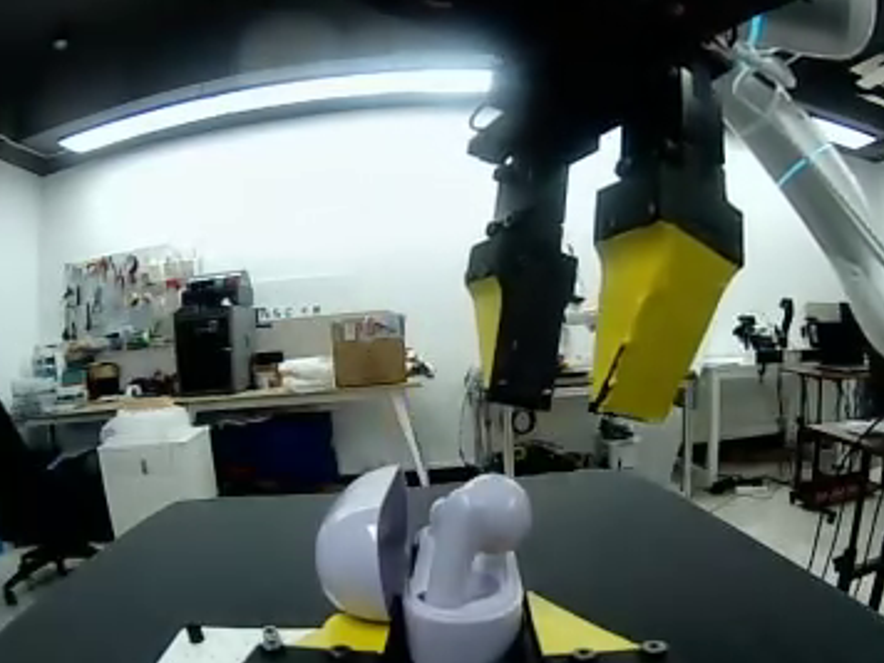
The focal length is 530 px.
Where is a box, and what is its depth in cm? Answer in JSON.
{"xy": [366, 341], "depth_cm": 241.3}
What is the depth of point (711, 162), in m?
0.098
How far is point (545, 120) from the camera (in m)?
0.141
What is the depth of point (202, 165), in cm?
287.9
